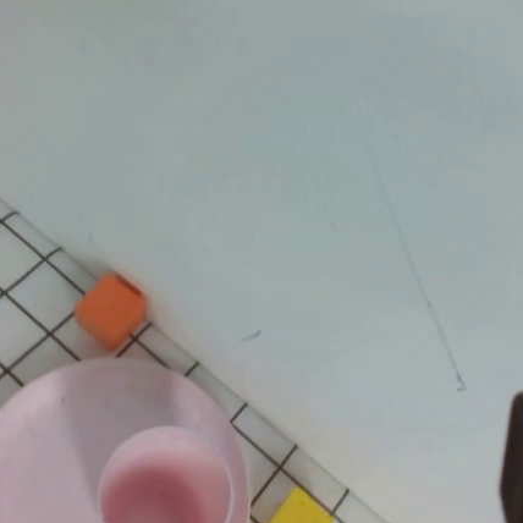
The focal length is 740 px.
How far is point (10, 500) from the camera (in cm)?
49.3
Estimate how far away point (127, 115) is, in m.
0.411
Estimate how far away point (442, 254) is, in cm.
32.4
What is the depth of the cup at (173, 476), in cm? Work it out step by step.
True size ≈ 8.8 cm
Endpoints: (102, 476), (229, 476)
Size in the image = 229 - 102 = 127 px
Depth = focal length · true size / size in the image = 740 · 8.8 / 127 = 51.3 cm
